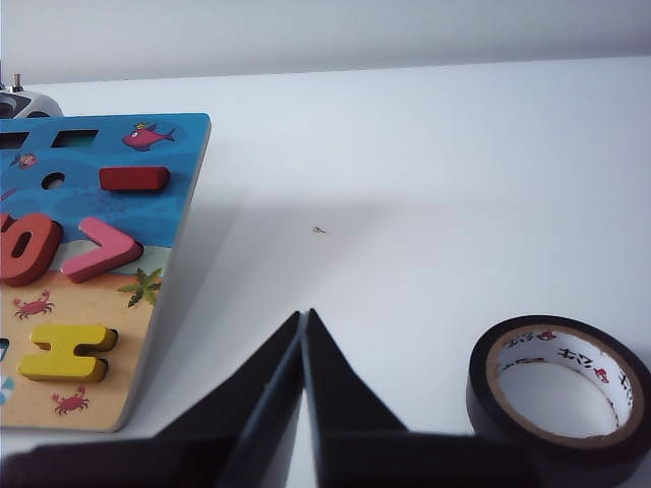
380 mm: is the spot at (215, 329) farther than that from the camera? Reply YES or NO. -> NO.
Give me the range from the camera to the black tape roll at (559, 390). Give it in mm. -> 192 mm.
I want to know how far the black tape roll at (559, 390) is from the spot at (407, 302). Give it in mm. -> 78 mm.
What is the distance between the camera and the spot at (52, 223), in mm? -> 233 mm.
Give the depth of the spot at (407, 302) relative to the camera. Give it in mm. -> 239 mm.
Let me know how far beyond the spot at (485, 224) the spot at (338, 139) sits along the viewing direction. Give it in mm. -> 111 mm.
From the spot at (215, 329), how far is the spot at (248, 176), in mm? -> 159 mm.
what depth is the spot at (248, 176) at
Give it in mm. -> 359 mm.
